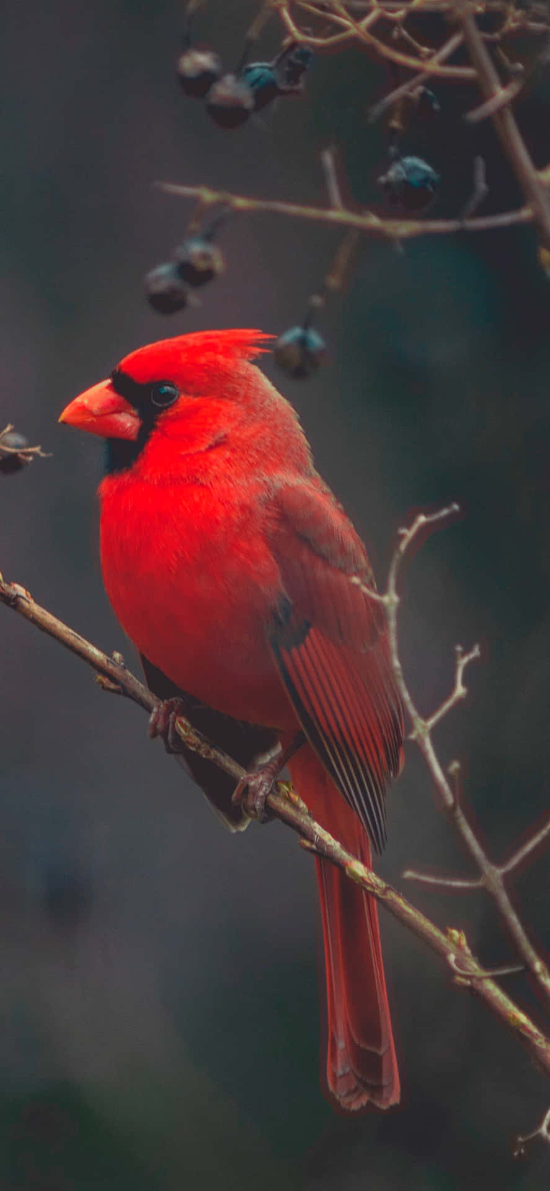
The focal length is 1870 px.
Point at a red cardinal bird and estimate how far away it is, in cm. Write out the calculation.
Pixel: (257, 628)
Edge pixels: (162, 342), (394, 1098)
Size in the image = sqrt((394 - 162)^2 + (1098 - 342)^2) = 791 px
True size ≈ 20.8 cm
Distance from the camera = focal length * true size / size in the image = 1870 * 20.8 / 791 = 49.2 cm
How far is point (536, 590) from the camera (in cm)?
57.8
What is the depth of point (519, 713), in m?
0.571
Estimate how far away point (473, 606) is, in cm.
56.7
